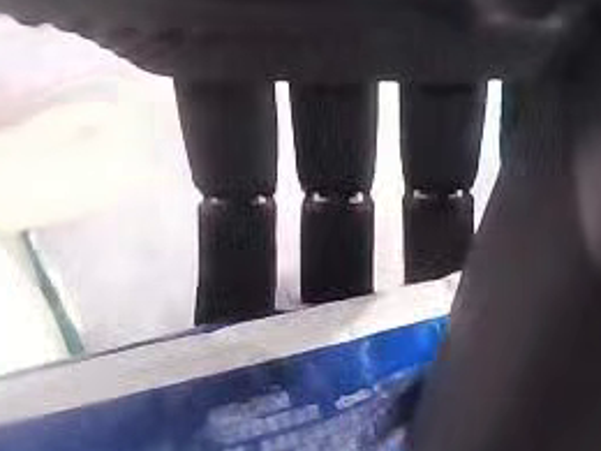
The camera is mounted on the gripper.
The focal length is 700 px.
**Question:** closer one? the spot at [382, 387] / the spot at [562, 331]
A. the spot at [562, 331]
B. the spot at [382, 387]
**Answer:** A

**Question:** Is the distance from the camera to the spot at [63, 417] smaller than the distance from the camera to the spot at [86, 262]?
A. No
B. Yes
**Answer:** B

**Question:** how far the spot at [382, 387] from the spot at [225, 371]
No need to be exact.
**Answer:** 2 cm

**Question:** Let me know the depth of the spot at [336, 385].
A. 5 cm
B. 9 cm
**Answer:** B

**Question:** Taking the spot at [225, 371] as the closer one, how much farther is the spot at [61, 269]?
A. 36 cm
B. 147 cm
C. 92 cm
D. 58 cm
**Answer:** D

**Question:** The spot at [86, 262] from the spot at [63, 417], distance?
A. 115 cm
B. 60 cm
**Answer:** B

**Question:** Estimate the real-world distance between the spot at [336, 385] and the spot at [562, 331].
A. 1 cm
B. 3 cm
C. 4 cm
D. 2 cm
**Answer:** C

